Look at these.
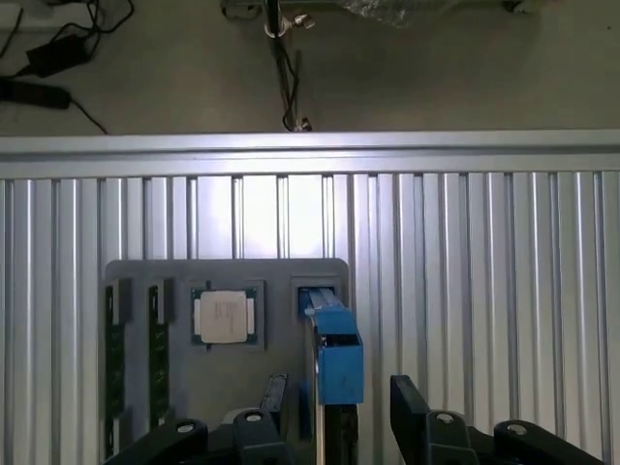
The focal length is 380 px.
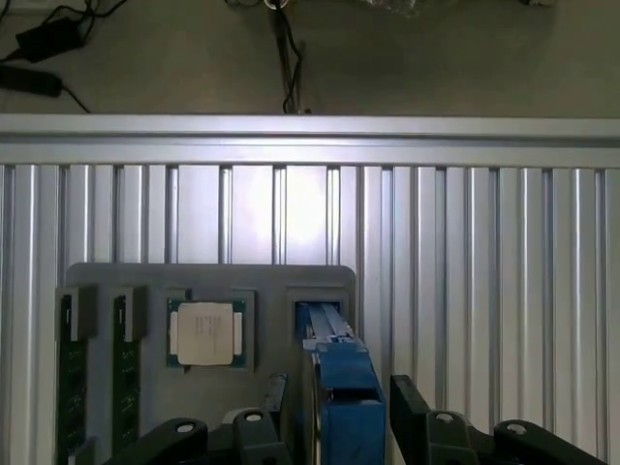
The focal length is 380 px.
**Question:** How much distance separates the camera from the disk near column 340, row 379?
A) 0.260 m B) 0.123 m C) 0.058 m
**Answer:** B) 0.123 m

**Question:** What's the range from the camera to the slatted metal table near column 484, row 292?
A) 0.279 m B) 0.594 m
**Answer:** A) 0.279 m

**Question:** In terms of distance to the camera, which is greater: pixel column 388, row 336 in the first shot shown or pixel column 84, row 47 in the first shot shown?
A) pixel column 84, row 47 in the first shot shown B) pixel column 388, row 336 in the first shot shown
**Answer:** A) pixel column 84, row 47 in the first shot shown

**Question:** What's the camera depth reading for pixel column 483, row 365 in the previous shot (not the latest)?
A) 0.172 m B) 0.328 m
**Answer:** B) 0.328 m

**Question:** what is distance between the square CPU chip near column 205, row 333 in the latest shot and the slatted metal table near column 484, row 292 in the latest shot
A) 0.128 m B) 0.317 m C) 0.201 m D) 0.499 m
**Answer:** C) 0.201 m

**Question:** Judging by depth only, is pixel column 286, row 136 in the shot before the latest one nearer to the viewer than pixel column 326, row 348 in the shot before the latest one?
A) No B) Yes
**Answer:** A) No

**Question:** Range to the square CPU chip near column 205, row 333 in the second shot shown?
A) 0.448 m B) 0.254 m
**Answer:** B) 0.254 m

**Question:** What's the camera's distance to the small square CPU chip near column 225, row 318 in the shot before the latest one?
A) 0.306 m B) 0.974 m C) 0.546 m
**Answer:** A) 0.306 m

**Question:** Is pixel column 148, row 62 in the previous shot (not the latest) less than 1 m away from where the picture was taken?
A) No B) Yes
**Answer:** A) No

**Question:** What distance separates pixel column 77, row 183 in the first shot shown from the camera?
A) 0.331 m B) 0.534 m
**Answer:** A) 0.331 m

